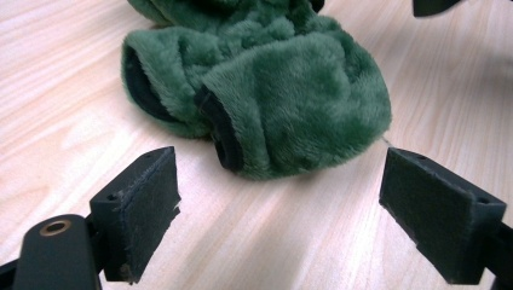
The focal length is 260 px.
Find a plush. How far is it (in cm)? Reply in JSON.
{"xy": [252, 75], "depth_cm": 12.1}
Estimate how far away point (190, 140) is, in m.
0.156
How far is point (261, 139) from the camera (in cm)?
12.5
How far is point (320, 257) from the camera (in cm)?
13.1
